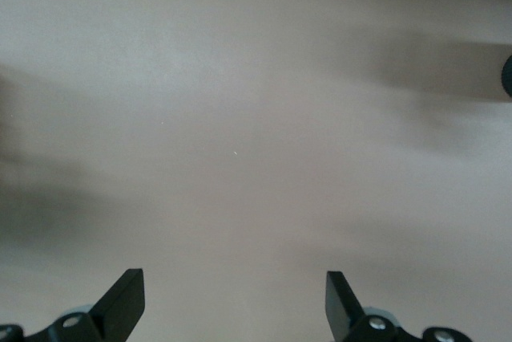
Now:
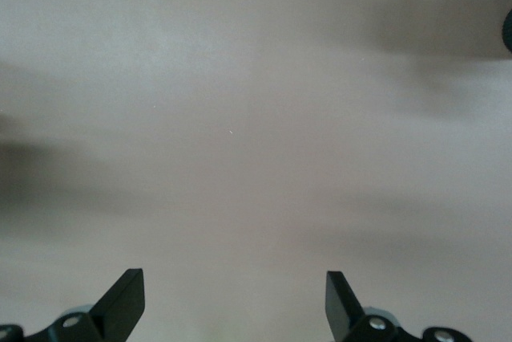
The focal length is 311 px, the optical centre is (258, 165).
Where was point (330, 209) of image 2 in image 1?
[328, 236]
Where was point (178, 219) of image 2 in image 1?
[176, 236]
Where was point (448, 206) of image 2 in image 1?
[444, 240]
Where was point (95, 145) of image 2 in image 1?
[100, 157]
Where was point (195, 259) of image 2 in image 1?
[189, 277]
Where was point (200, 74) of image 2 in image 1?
[210, 95]
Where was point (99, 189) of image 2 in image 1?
[100, 200]
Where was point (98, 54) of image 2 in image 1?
[112, 69]
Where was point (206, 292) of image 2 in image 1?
[198, 312]
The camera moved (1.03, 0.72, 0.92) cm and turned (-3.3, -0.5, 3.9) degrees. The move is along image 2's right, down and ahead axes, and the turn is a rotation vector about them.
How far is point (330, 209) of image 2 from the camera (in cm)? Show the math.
Match in image 1: (328, 236)
Lens distortion: small
Corrected for the turn = (328, 236) rotated by (3.3, 0.5, -3.9) degrees = (334, 213)
Parallax in x = 334 - 330 = 4 px, too small to triangulate
Depth by eye ≈ 59.0 cm
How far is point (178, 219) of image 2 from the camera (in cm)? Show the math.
Match in image 1: (176, 236)
Lens distortion: small
Corrected for the turn = (176, 236) rotated by (3.3, 0.5, -3.9) degrees = (184, 222)
Parallax in x = 184 - 178 = 6 px, too small to triangulate
Depth by eye ≈ 61.6 cm
